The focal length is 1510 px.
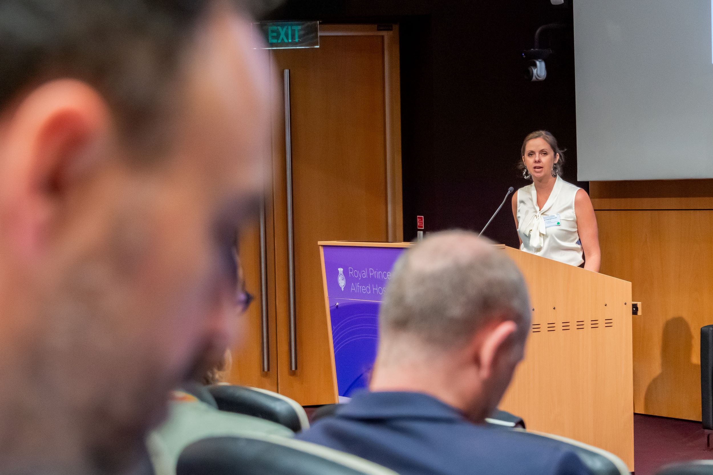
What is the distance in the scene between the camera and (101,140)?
0.34m

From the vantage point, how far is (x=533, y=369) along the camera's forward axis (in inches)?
243

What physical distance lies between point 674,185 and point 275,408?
6.07 meters

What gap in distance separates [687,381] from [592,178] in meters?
1.30

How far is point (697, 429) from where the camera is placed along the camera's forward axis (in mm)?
8445

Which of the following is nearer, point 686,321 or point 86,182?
point 86,182

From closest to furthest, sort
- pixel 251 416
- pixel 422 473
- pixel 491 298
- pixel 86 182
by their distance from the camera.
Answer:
pixel 86 182 → pixel 422 473 → pixel 491 298 → pixel 251 416

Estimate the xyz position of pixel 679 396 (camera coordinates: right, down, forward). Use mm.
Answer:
(1887, 930, 8805)

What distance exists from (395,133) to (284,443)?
8489 millimetres

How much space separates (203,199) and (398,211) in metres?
9.74

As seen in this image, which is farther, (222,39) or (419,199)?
(419,199)

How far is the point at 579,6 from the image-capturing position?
8891 mm

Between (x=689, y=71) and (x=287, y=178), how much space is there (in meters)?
2.82

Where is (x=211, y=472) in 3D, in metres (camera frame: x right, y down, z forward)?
(-0.16, 0.26, 1.65)

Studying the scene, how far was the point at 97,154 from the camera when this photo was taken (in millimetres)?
333

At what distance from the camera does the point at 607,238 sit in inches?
365

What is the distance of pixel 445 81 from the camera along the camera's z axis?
919 cm

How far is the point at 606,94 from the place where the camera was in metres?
8.69

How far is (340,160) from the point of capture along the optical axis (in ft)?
32.8

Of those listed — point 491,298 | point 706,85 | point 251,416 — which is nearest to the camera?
point 491,298

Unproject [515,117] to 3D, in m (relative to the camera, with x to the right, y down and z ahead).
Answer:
(0.99, -0.74, 9.36)

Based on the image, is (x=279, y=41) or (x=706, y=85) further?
(x=279, y=41)

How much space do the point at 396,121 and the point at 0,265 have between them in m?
9.74
